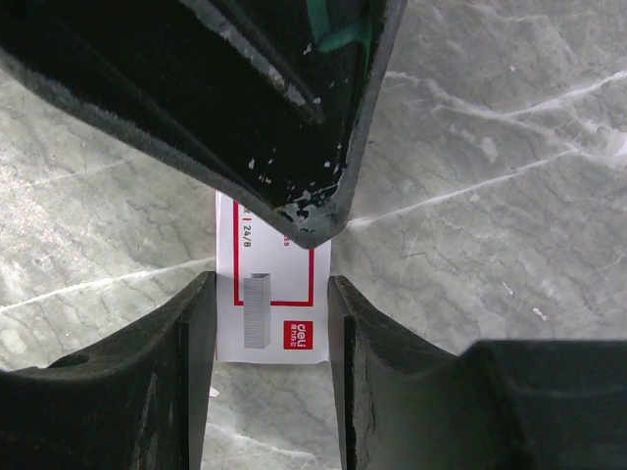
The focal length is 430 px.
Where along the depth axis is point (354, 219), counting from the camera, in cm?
15.6 cm
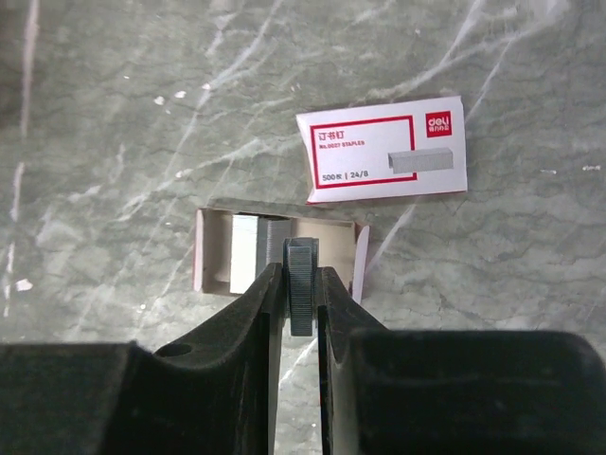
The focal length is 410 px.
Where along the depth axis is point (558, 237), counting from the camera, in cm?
17.3 cm
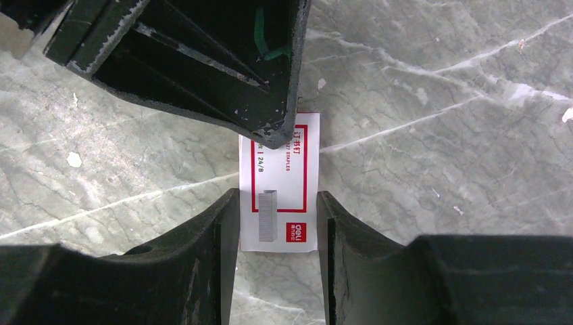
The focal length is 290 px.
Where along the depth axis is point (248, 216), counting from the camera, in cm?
14.5 cm
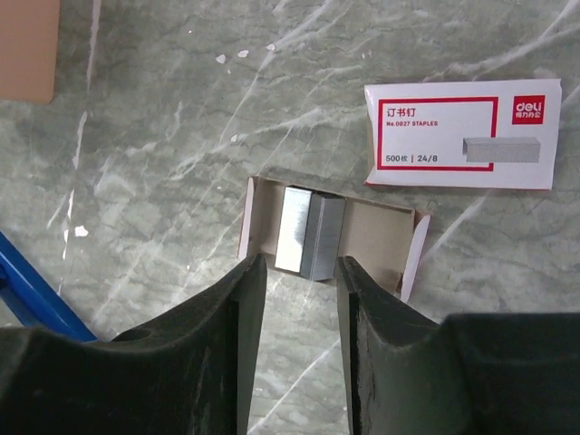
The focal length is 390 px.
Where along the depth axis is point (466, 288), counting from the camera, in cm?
16.0 cm
